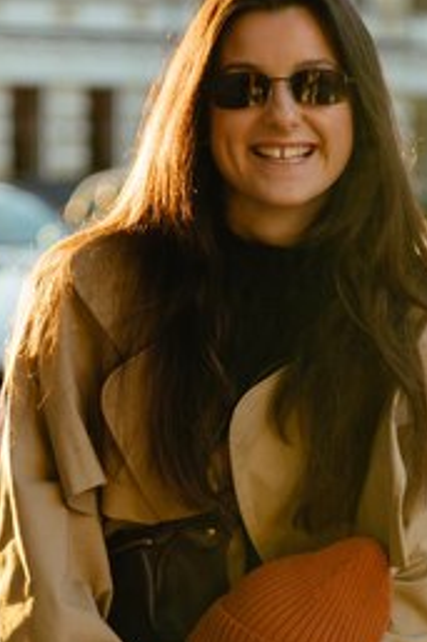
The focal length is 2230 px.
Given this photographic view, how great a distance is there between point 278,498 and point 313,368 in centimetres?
16

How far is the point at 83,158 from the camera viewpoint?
162ft

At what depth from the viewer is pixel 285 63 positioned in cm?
281

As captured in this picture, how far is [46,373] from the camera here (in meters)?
2.73

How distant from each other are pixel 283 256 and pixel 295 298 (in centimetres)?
8

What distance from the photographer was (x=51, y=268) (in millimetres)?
2800

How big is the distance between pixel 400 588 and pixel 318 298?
0.37 meters

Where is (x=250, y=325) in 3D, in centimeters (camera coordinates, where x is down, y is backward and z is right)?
(1, -277, 5)

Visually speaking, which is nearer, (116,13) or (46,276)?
(46,276)

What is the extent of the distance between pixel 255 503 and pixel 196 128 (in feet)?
1.67

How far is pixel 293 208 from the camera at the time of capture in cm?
283

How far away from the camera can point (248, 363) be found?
274 centimetres

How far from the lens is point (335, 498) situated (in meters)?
2.67

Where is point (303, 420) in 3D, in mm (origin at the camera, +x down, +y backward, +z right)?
(119, -2654, 107)

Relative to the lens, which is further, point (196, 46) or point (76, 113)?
point (76, 113)

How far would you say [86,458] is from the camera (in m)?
2.67

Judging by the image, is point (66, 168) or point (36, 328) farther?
point (66, 168)

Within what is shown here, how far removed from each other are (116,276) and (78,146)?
153 ft

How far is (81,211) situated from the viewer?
22739 millimetres

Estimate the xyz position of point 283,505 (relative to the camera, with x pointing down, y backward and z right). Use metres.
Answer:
(0.22, -2.68, 0.08)

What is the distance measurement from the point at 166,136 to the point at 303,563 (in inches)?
24.7
